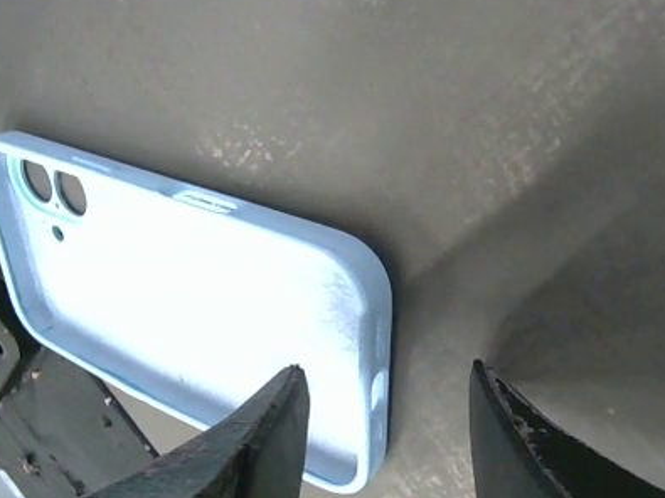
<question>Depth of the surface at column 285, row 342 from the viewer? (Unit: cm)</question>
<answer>Around 18cm</answer>
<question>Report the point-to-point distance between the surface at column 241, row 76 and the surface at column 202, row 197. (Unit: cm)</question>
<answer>Around 3cm</answer>
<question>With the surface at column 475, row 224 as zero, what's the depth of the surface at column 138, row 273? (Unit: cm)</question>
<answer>Around 7cm</answer>
